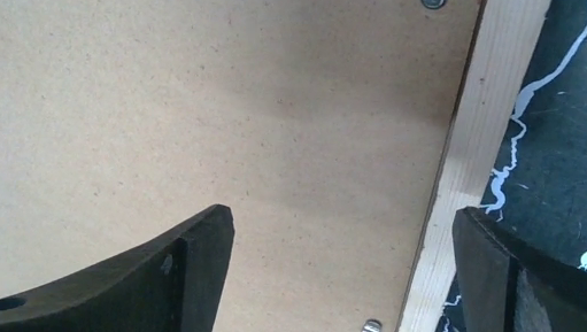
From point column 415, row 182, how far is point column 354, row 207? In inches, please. 1.2 in
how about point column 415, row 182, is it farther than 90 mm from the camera yes
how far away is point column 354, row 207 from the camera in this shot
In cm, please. 20.6 cm
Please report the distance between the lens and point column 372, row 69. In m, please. 0.164 m
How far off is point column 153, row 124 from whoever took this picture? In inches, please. 8.7 in
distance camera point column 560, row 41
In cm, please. 13.4 cm
